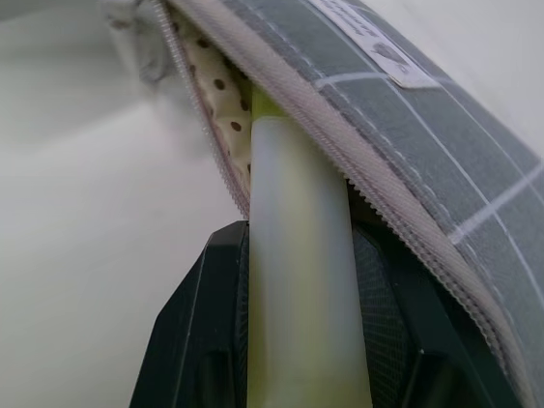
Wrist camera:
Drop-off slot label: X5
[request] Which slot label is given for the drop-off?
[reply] The drop-off slot label is X5.
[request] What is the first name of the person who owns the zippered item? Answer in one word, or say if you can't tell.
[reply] Unknown
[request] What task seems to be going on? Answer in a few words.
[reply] Moving a marker into or out of a pouch
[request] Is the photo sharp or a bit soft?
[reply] The photo is a bit soft, especially on the object closest to the camera.
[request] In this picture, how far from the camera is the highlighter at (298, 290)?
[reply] 7.7 centimetres
